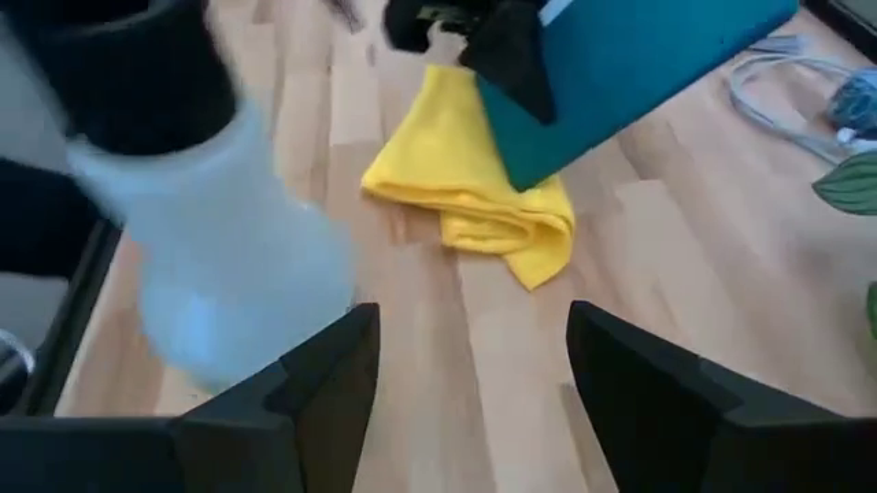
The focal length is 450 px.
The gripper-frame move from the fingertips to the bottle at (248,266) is 0.062 metres to the left, 0.008 metres up and 0.016 metres forward.
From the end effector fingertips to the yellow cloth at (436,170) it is 0.236 metres.
